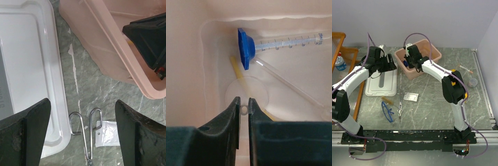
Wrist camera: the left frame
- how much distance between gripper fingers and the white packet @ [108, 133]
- Something like 8.7 inches.
